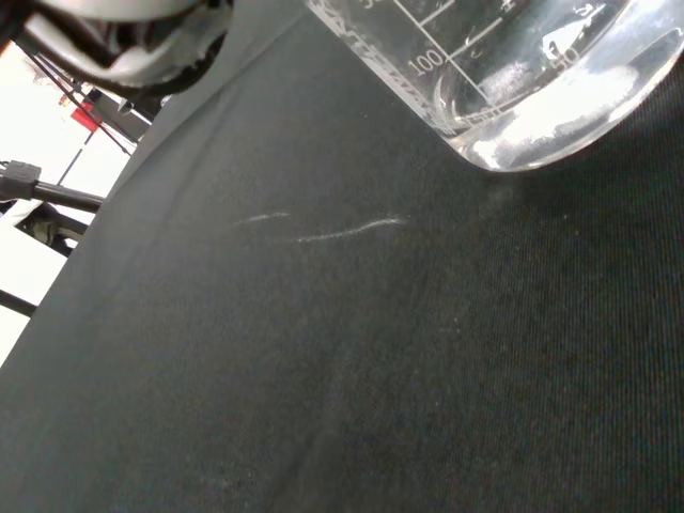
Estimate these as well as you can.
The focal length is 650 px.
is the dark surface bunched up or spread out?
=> it's spread out mostly flat, with a few faint creases.
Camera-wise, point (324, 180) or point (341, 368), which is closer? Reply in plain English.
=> Point (341, 368) sits closer.
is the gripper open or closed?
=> can't tell from this view
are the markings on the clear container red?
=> no, the markings on it are white.
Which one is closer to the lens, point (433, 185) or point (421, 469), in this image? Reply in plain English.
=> It's point (421, 469).
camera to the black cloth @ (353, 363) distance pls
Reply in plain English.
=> Roughly 6.4 inches.
